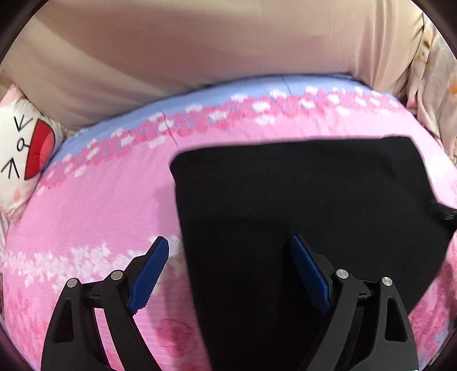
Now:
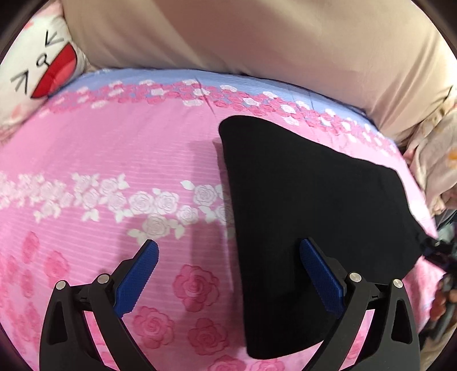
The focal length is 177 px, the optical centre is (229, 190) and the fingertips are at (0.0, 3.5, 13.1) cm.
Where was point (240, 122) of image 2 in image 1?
[185, 160]
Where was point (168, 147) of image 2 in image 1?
[136, 202]
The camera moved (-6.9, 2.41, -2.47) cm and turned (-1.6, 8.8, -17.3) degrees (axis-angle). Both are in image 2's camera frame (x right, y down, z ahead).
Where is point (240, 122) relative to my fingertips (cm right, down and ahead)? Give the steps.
Same point in image 1: (185, 160)
Lens distortion: small
Corrected for the turn = (185, 160) rotated by (1.6, -8.8, 17.3) degrees = (167, 137)
Disparity in x = 167 - 240 = -73 px
Pixels from centre = 167 - 229 = -62 px
Depth = (focal length * move right - pixels from centre * move ahead) / disparity = (177 * (-6.9) - (-62) * (-2.47)) / (-73) = (-1221.3 - 153.14) / (-73) = -1374.44 / (-73) = 18.8 cm
Right of the camera: about 1.2 cm
Down from the camera: about -7.6 cm
Offset = (right, down, depth) - fingertips = (1.2, -7.6, 18.8) - (0.0, 3.5, 13.1) = (1.2, -11.1, 5.7) cm
Would closing now pinch that exact spot? no
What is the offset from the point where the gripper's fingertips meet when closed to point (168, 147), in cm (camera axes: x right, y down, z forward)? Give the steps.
Same point in image 1: (136, 202)
Lens distortion: too large to triangulate
Depth by eye: about 20.4 cm
Right of the camera: about -7.6 cm
Down from the camera: about -5.3 cm
Offset = (right, down, depth) - fingertips = (-7.6, -5.3, 20.4) - (0.0, 3.5, 13.1) = (-7.6, -8.8, 7.3) cm
Would closing now pinch that exact spot? no
